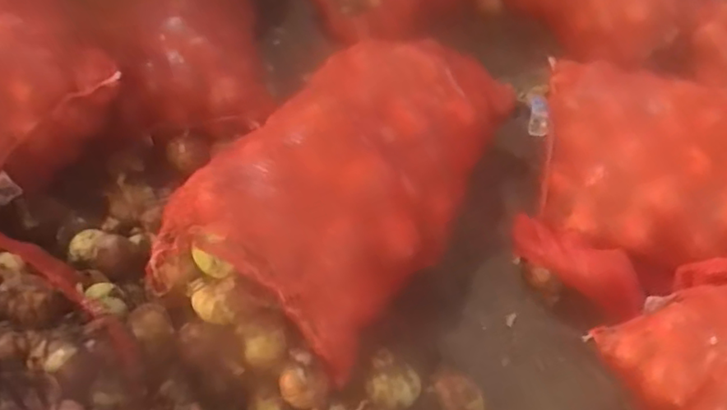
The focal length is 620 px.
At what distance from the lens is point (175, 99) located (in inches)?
48.79

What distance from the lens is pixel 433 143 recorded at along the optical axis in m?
1.167

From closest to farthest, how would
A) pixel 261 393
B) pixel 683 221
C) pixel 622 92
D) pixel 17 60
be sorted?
pixel 261 393 < pixel 17 60 < pixel 683 221 < pixel 622 92

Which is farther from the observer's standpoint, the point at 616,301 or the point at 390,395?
the point at 616,301

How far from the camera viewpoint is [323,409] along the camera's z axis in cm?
92.6

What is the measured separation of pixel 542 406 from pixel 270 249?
53.0 centimetres

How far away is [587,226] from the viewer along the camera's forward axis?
3.754 feet

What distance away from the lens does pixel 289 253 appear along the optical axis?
0.924m

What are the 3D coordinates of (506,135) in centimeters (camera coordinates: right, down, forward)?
(33.8, -16.5, 146.7)

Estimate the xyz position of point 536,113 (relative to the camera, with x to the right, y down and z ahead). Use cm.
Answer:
(40.0, -21.2, 142.8)

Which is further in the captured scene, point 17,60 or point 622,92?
point 622,92

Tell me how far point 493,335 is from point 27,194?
87.3 cm

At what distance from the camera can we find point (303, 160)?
984 mm

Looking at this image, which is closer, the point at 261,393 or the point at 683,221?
the point at 261,393

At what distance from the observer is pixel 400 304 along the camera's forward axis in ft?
3.672

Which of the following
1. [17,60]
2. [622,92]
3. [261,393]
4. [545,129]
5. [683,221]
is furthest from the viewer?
[545,129]

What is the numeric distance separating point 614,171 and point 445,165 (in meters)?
0.315

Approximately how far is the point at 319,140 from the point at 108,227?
434 mm

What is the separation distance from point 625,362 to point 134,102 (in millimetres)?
1019

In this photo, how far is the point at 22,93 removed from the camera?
39.90 inches

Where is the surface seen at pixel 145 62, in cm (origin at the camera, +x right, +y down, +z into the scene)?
(-43.3, -28.4, 123.2)

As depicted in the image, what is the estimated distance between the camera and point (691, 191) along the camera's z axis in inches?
44.13

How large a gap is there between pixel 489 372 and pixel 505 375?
2.7 centimetres
